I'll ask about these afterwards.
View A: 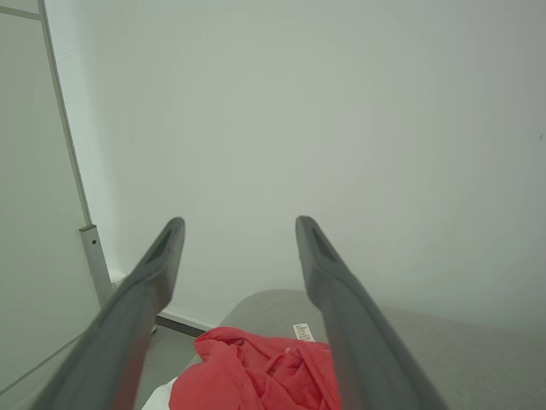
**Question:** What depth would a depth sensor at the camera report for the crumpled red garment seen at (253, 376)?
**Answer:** 0.25 m

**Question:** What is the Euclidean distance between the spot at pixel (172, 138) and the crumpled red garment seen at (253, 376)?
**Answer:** 0.57 m

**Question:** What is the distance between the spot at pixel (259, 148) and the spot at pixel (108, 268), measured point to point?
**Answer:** 0.64 m

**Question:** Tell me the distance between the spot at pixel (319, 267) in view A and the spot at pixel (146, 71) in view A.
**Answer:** 0.73 m

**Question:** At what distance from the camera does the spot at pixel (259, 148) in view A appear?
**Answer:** 0.60 m

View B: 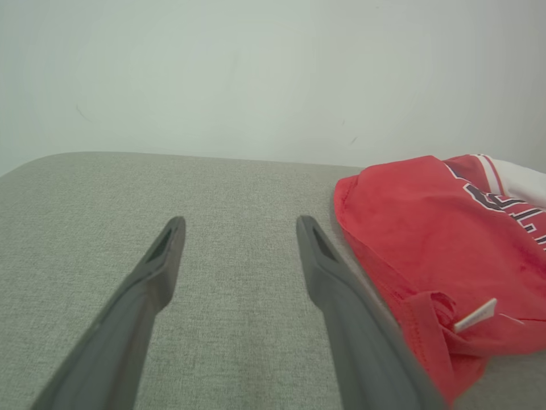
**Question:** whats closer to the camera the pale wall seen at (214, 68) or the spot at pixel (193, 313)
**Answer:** the spot at pixel (193, 313)

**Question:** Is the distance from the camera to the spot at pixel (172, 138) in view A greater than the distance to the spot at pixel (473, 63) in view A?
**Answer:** yes

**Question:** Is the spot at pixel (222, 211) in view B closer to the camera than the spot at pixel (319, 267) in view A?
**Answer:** no

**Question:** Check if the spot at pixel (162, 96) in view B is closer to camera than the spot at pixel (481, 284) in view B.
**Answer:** no

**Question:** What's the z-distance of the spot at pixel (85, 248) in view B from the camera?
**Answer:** 0.23 m

